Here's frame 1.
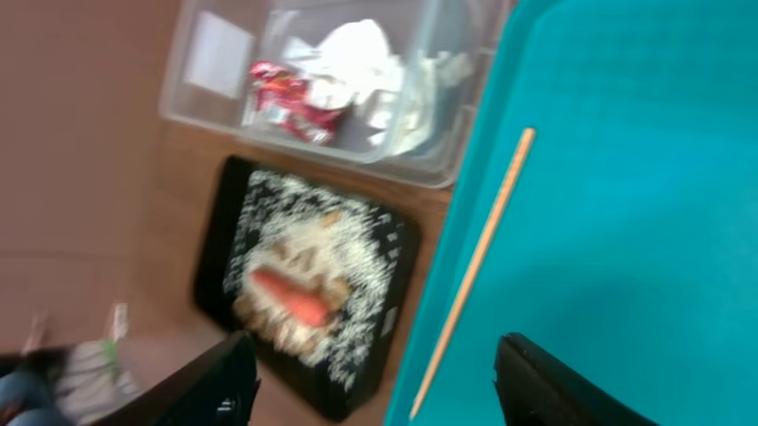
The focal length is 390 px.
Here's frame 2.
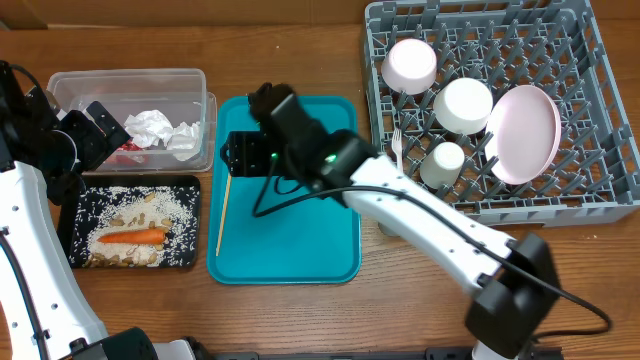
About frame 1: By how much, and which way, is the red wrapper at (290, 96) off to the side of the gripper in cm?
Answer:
The side-to-side move that centers the gripper on the red wrapper at (290, 96) is 8.9 cm left.
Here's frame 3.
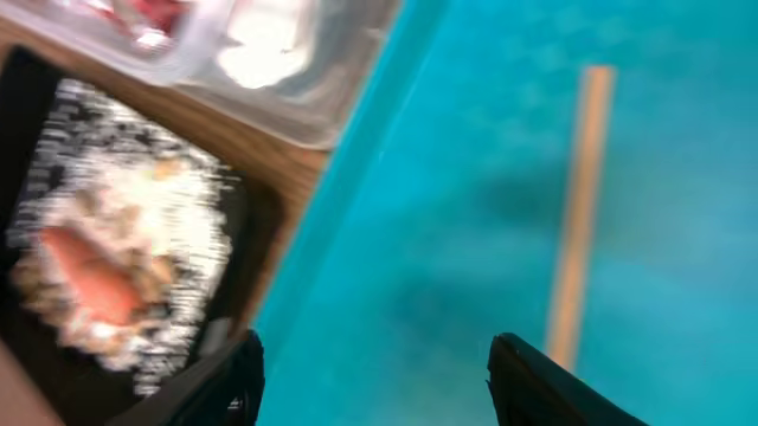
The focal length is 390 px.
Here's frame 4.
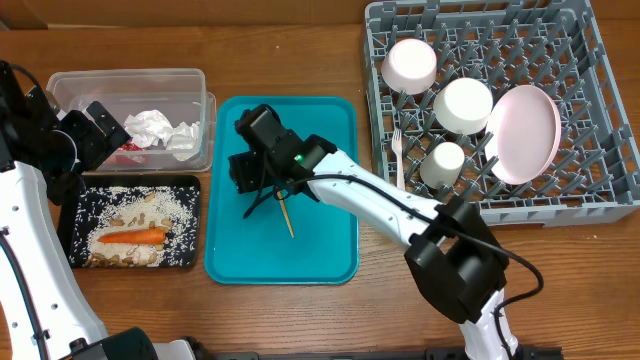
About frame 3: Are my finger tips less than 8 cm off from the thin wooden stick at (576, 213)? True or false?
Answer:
false
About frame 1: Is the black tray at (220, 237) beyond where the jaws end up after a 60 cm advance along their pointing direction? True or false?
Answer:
false
